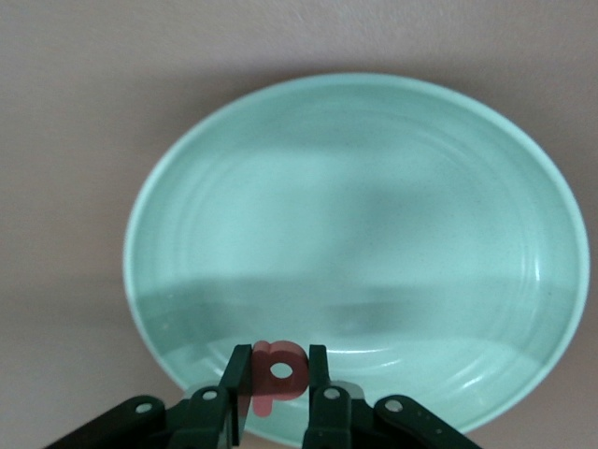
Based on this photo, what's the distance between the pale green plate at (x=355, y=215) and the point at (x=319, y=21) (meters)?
0.079
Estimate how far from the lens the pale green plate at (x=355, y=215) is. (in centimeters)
16.4
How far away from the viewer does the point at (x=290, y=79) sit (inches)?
5.7
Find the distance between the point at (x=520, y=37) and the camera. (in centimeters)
13.2
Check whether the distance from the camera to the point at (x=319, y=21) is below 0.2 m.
Yes
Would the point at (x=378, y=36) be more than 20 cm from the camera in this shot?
No
